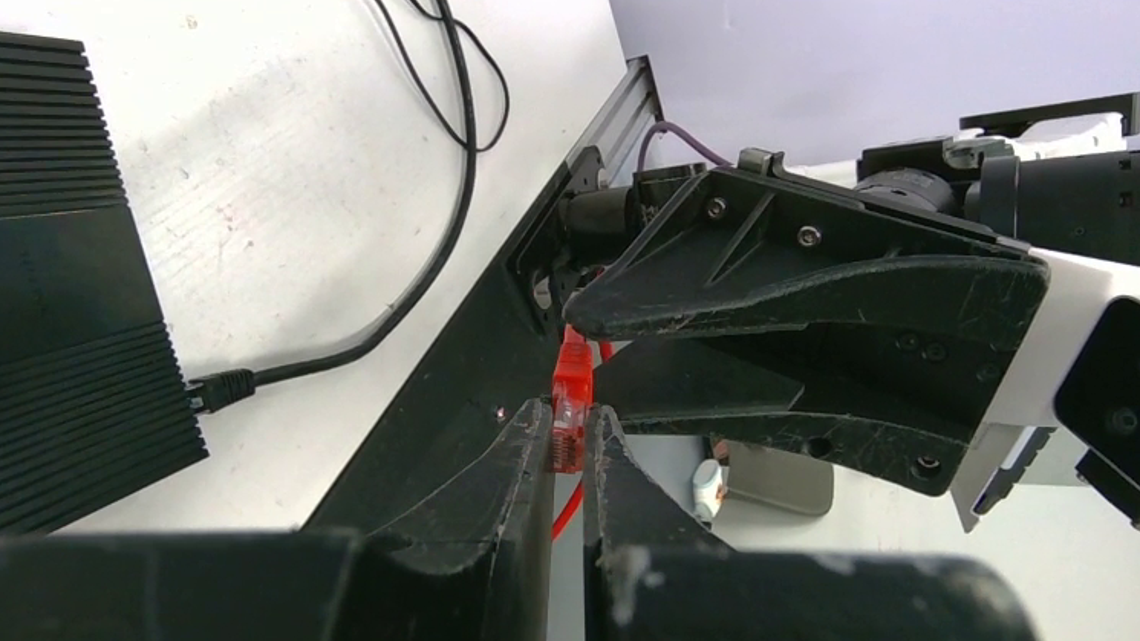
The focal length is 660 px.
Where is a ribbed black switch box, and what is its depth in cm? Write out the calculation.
Location: (71, 422)
Edges: (77, 43), (77, 517)
Apparent size = 517 − 43 = 474 px
Real size ≈ 14.3 cm
Distance = focal length × real size / apparent size = 660 × 14.3 / 474 = 19.9 cm
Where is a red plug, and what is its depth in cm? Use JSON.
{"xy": [571, 378], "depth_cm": 15.6}
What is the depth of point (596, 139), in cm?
62.2
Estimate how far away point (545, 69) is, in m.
0.54
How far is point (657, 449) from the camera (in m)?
0.75
